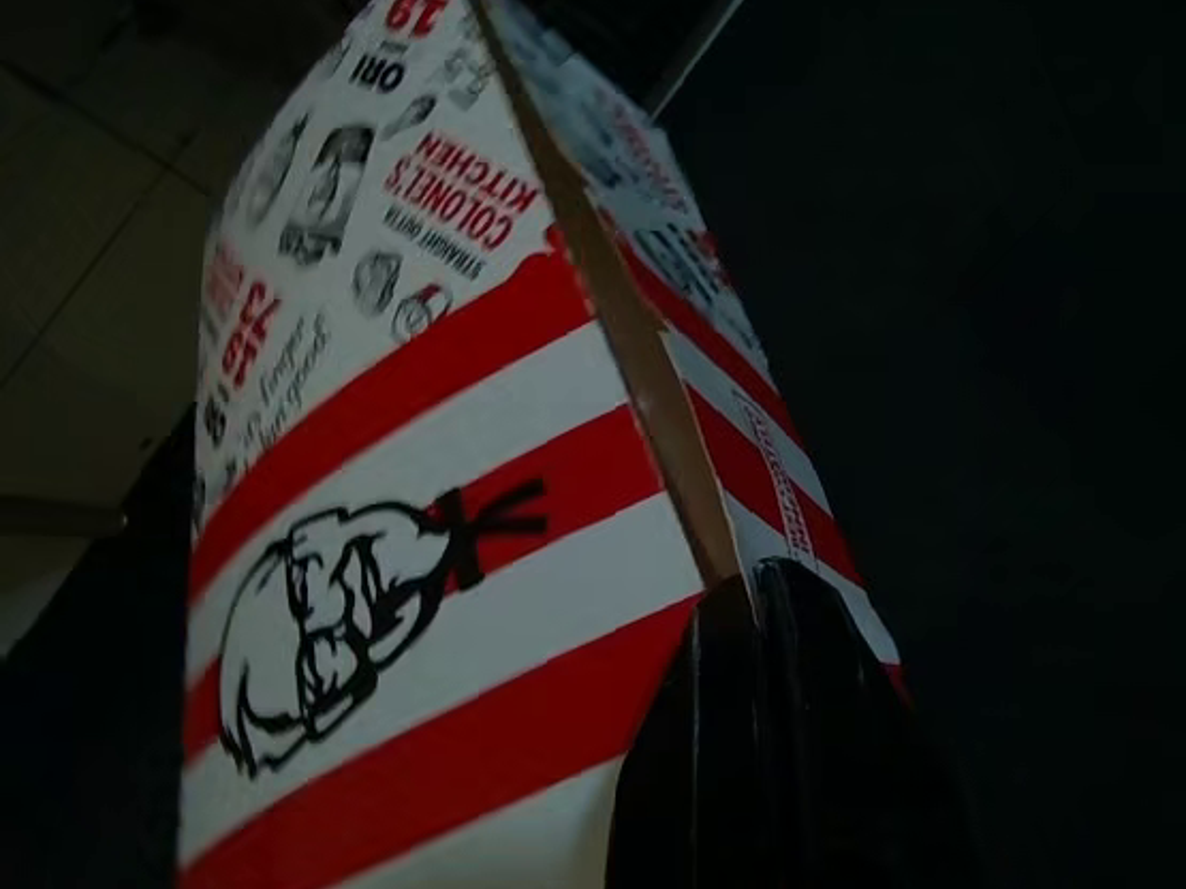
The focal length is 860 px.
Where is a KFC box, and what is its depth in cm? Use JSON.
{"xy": [496, 434], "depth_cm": 13.1}
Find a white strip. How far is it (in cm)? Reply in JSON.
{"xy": [605, 575], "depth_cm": 11.5}
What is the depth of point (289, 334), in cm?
16.6
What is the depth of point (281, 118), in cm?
19.3
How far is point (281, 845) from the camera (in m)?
0.128
